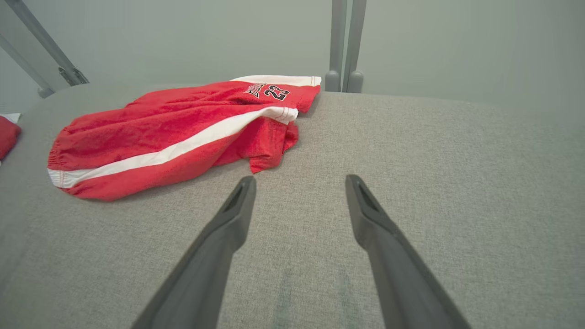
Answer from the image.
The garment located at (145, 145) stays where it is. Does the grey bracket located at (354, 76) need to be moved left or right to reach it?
left
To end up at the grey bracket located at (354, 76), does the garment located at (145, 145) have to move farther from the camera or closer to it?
farther
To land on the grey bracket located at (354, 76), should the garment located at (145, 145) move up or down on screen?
up
